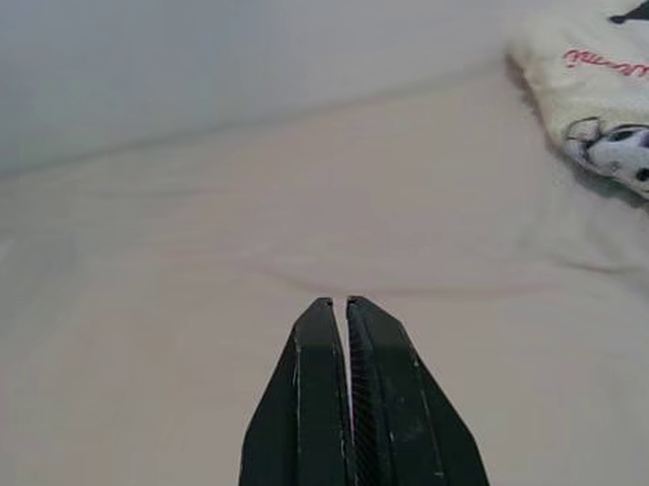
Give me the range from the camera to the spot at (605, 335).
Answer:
50.5 centimeters
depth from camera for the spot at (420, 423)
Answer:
7.7 centimeters
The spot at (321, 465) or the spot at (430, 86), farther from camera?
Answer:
The spot at (430, 86)
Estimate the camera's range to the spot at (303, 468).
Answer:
6.8 centimeters
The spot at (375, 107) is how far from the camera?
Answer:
94.4 centimeters
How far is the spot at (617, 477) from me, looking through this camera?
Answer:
41.3 centimeters
